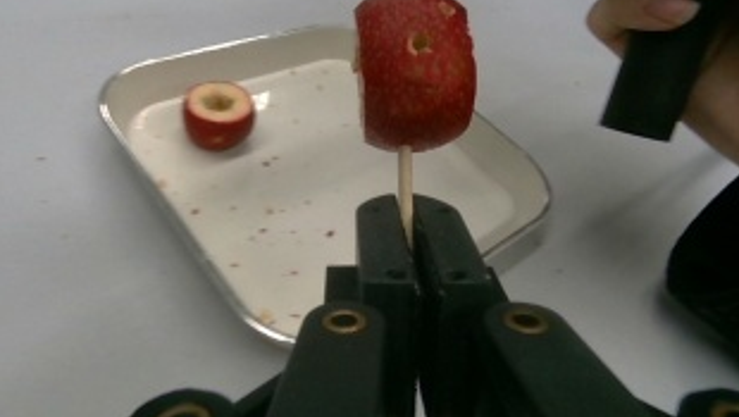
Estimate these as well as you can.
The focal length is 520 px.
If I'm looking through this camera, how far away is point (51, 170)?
19.0 cm
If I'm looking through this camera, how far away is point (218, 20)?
28.5 cm
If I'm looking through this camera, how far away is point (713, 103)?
18.1 cm
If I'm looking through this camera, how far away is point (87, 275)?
16.5 cm
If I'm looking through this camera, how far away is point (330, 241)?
19.7 cm
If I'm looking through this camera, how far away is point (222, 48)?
23.5 cm
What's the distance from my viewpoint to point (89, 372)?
14.6 cm
